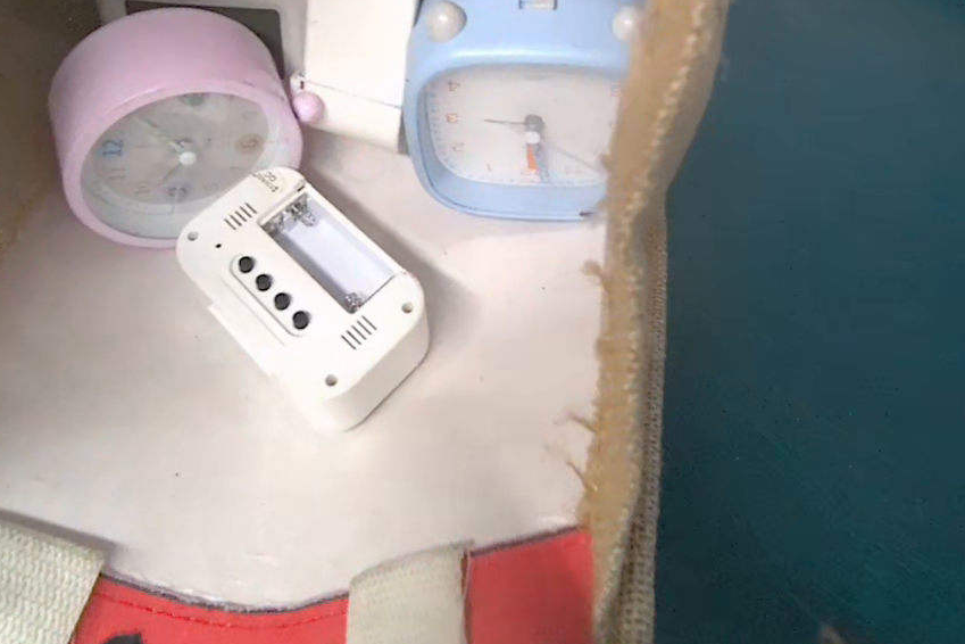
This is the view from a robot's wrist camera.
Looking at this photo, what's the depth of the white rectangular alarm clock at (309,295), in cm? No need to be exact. 25cm
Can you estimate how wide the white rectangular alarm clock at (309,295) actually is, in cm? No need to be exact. 5cm
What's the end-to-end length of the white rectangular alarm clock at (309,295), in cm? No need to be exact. 9cm
